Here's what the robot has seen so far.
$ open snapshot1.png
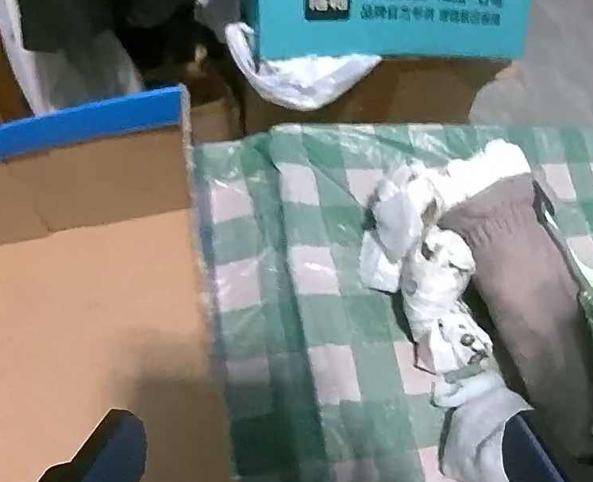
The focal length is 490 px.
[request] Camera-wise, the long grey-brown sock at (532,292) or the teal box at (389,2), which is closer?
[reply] the long grey-brown sock
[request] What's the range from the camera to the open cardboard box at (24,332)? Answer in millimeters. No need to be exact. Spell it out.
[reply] two hundred ninety-seven millimetres
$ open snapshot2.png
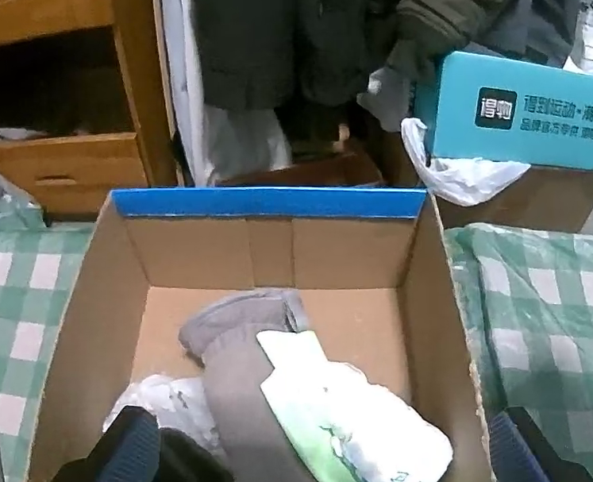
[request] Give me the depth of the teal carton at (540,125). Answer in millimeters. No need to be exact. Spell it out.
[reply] five hundred sixty millimetres
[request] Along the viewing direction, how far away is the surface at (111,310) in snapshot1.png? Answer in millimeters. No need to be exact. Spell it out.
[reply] three hundred eight millimetres
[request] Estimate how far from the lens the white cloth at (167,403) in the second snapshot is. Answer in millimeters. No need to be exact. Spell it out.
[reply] two hundred ninety-five millimetres
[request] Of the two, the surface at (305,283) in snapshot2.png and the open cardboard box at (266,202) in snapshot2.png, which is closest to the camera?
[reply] the open cardboard box at (266,202) in snapshot2.png
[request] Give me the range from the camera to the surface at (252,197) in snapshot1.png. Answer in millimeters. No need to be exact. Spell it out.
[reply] three hundred forty-eight millimetres
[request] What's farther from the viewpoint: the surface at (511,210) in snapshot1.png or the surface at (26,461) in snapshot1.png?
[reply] the surface at (511,210) in snapshot1.png
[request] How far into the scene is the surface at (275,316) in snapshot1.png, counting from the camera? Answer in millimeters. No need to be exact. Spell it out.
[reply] two hundred ninety-eight millimetres
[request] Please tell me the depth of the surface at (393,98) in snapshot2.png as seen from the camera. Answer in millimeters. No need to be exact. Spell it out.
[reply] six hundred seventy millimetres
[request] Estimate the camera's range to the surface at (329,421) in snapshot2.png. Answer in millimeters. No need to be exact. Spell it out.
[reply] two hundred fifty-nine millimetres
